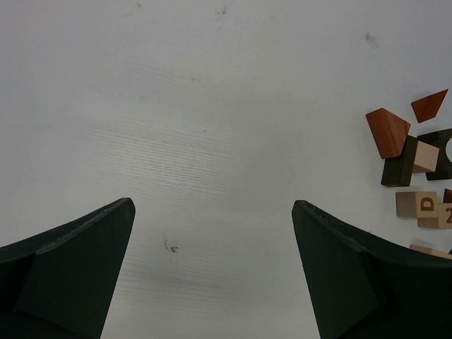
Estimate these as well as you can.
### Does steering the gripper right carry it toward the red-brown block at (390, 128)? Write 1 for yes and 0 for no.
1

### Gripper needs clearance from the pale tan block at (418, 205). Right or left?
left

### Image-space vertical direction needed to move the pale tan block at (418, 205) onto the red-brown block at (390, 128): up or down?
up

